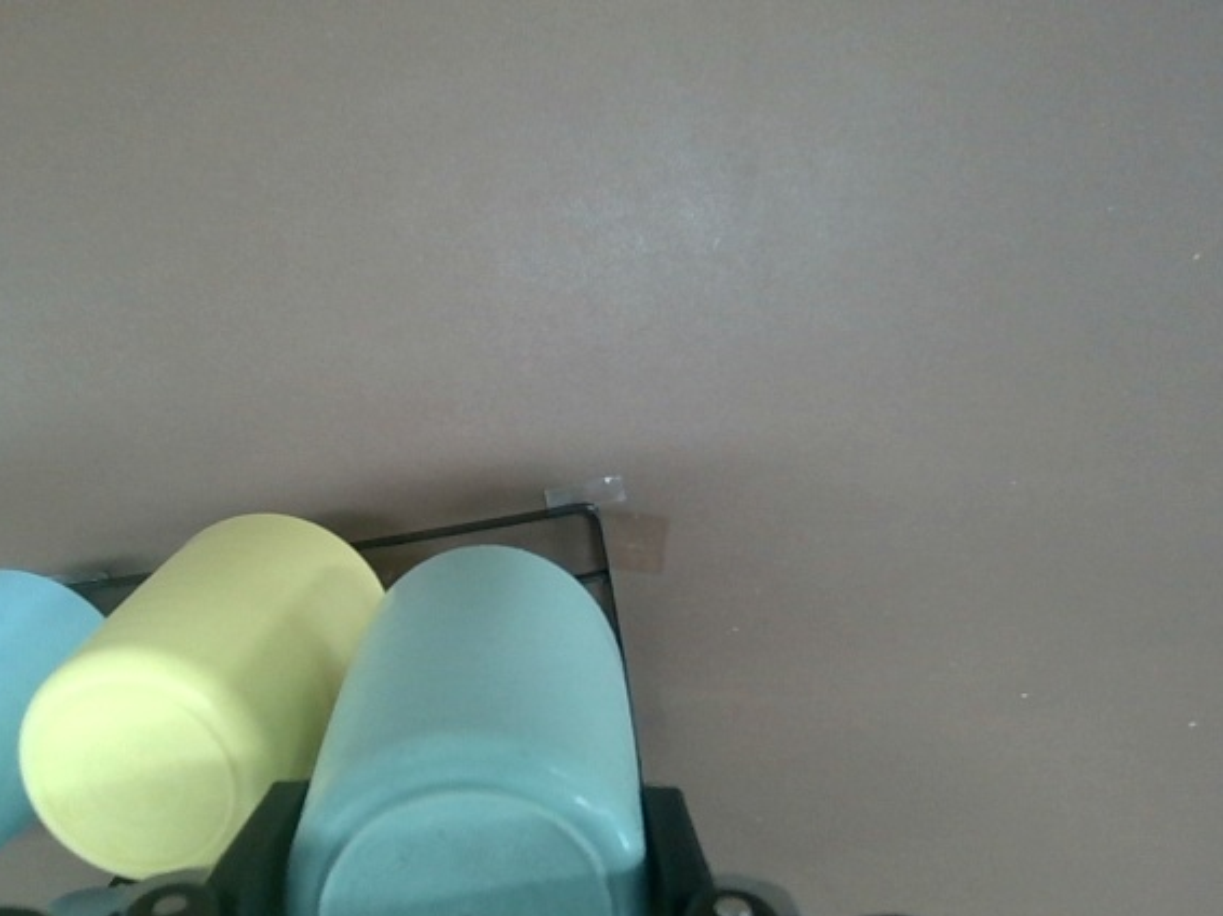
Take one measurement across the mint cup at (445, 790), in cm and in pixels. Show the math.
Actual span ~ 5.2 cm
Edges: (310, 790), (640, 790)
Apparent span = 640 - 310 = 330 px
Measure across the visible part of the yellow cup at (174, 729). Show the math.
Actual span ~ 10.4 cm
Edges: (61, 843), (353, 551)
Apparent span = sqrt((353 - 61)**2 + (843 - 551)**2) = 413 px
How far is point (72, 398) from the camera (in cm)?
32.7
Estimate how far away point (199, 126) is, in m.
0.306
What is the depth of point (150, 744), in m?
0.181
